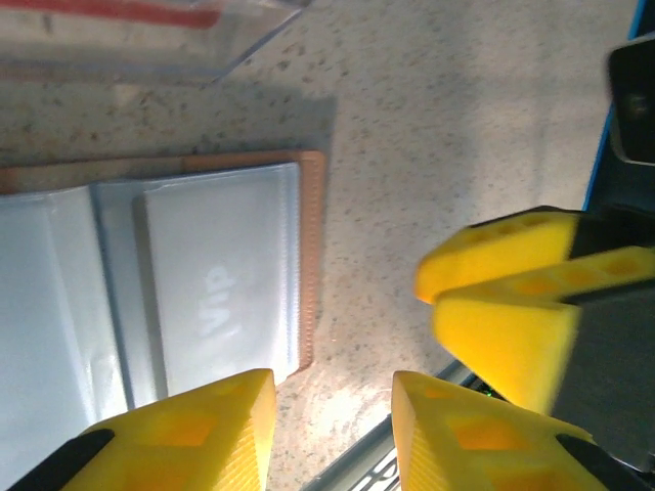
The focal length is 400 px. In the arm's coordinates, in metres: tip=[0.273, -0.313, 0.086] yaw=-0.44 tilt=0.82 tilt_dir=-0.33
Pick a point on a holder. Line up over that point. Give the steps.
Holder: pixel (193, 276)
Spot straight below the gripper: (198, 297)
Error right in the picture ≈ 0.000 m
Error up in the picture ≈ 0.008 m
Picture right, in the arm's axes = (cos(yaw), sin(yaw)) = (cos(-0.44), sin(-0.44)) = (0.905, -0.426)
Picture up, in the arm's axes = (-sin(yaw), cos(yaw)) = (0.426, 0.905)
Move = error right · picture right + error up · picture up = 0.000 · (0.905, -0.426) + 0.008 · (0.426, 0.905) = (0.003, 0.007) m
New position = tip + move = (0.273, -0.313) + (0.003, 0.007) = (0.276, -0.306) m
Length of the move = √(0.003² + 0.007²) = 0.008 m
Lined up before moving (within 0.02 m)? 0.008 < 0.02, so yes
